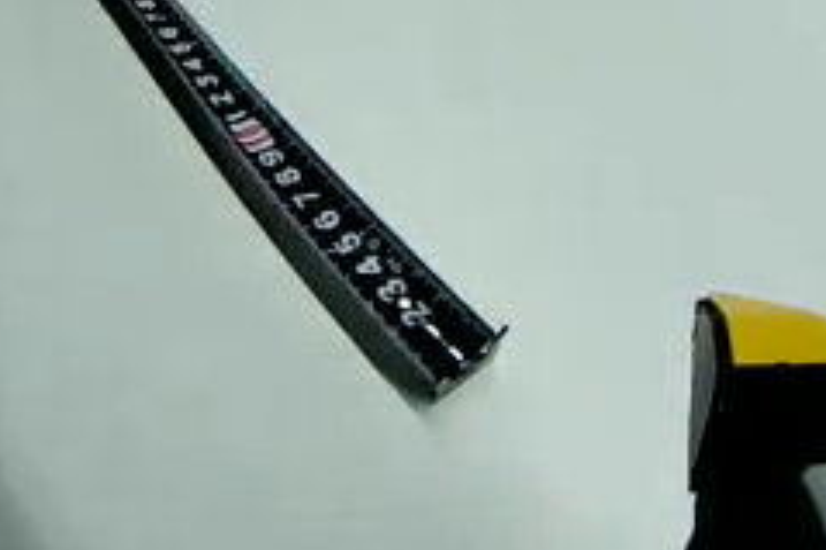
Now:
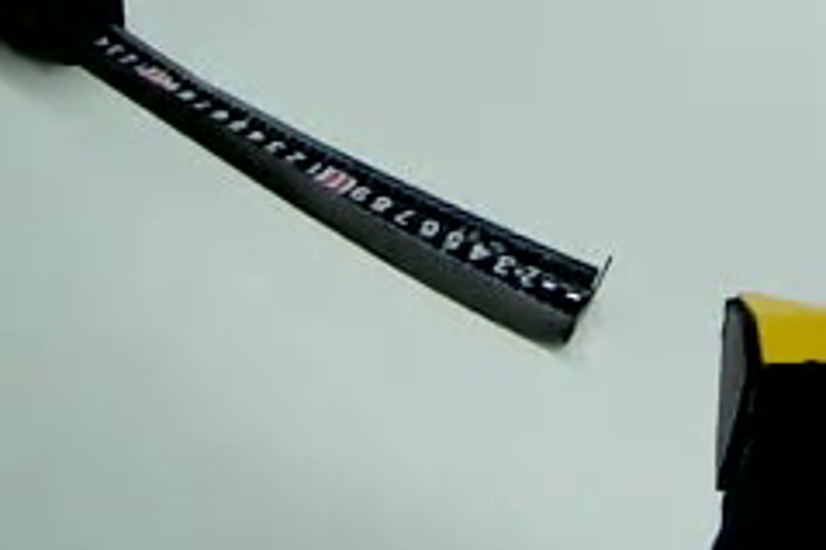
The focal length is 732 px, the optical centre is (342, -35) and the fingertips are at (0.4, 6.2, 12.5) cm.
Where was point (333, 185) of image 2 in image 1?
[247, 140]
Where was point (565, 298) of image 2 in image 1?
[444, 354]
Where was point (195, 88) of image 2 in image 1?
out of view
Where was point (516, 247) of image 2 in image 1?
[413, 272]
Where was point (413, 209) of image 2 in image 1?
[318, 191]
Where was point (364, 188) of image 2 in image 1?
[278, 152]
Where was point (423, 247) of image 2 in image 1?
[308, 242]
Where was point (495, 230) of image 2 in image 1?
[398, 245]
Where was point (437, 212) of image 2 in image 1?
[343, 203]
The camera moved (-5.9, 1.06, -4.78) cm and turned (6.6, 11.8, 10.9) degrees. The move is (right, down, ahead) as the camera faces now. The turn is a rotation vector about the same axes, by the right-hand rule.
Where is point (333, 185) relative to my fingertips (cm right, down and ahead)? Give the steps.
Match in image 1: (247, 140)
Lens distortion: small
Without the rotation = (247, 140) rotated by (-6.6, -11.8, -10.9) degrees = (128, 274)
Shift in x = 128 − 333 = -205 px
Pixels from centre = 128 − 342 = -214 px
Depth = (focal length × move right − pixels from centre × move ahead) / shift = (732 × (-5.9) − (-214) × (-4.78)) / (-205) = (-4318.8 − 1022.92) / (-205) = -5341.72 / (-205) = 26.1 cm
Right of the camera ≈ -0.3 cm
Down from the camera ≈ 8.0 cm
Offset = (right, down, depth) − fingertips = (-0.3, 8.0, 26.1) − (0.4, 6.2, 12.5) = (-0.7, 1.8, 13.6) cm
Would closing now pinch that exact spot? no
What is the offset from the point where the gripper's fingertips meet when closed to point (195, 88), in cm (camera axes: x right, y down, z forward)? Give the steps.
Match in image 1: out of view, so can't triangulate
Depth by eye ≈ 30.8 cm
Right of the camera ≈ -6.3 cm
Down from the camera ≈ 5.3 cm
Offset = (right, down, depth) − fingertips = (-6.3, 5.3, 30.8) − (0.4, 6.2, 12.5) = (-6.7, -0.9, 18.3) cm
Would closing now pinch that exact spot? no
